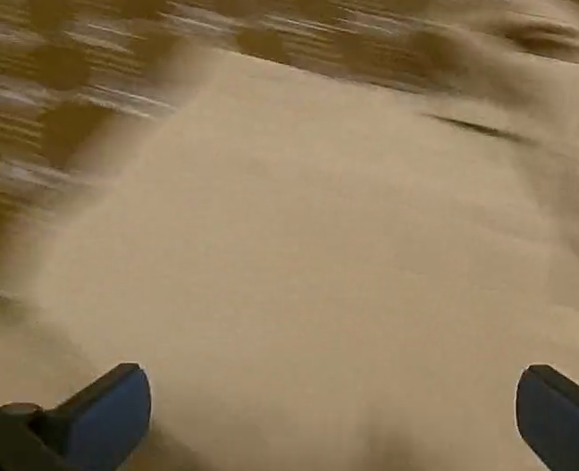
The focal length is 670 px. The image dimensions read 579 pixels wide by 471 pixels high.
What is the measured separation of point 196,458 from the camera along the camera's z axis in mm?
234

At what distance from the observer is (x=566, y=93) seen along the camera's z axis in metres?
0.40

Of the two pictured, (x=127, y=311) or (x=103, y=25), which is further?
(x=103, y=25)

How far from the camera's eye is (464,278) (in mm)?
332

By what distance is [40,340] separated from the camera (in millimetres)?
245

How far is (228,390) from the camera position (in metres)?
0.26

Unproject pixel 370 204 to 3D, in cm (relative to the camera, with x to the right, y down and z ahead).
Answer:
(4.3, -1.7, 35.3)

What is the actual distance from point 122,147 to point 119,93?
52 mm

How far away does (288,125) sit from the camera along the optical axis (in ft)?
1.25

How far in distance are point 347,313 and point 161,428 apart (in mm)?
105

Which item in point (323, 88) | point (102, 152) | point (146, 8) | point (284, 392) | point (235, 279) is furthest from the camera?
point (146, 8)

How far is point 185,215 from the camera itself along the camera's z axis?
322 mm

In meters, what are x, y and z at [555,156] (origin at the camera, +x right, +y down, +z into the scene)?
(0.166, -0.049, 0.392)

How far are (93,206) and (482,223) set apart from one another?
20.8 centimetres

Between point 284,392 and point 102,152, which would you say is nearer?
point 284,392

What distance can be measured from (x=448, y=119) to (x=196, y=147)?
0.548 ft

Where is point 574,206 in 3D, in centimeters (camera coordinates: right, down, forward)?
(17.6, -1.8, 38.4)

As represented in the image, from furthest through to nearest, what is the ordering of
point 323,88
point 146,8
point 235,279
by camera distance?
1. point 146,8
2. point 323,88
3. point 235,279

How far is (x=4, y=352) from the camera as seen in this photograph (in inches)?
9.20

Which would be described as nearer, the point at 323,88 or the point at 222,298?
the point at 222,298

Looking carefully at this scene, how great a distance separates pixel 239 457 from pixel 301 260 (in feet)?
0.36

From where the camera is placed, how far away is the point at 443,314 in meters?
0.31

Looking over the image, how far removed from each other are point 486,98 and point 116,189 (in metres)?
0.24
